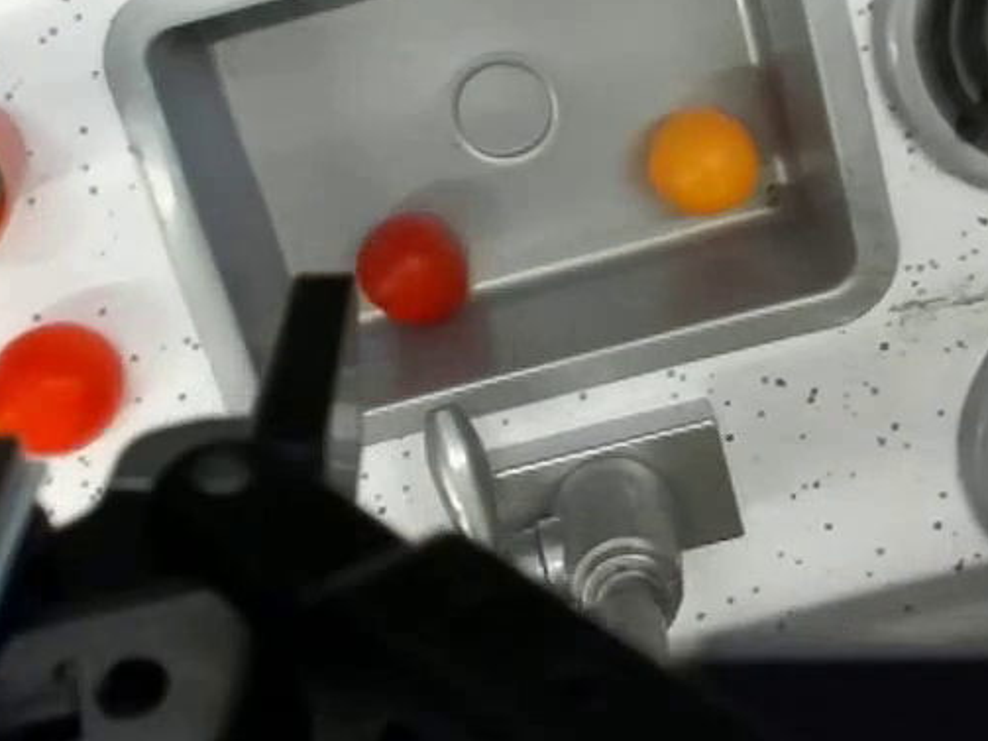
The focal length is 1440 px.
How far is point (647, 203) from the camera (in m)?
0.580
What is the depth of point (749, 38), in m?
0.563
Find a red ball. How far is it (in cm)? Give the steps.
Position in the image: (413, 268)
Edge pixels: (356, 269), (468, 269)
Size in pixels = 468 - 356 = 112 px
Actual size ≈ 4.4 cm
Depth = focal length · actual size / size in pixels = 1440 · 4.4 / 112 = 56.6 cm
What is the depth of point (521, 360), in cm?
53.6
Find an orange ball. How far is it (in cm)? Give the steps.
Position in the image: (704, 164)
Edge pixels: (643, 162), (763, 162)
Size in pixels = 763 - 643 = 120 px
Actual size ≈ 4.5 cm
Depth = focal length · actual size / size in pixels = 1440 · 4.5 / 120 = 54.0 cm
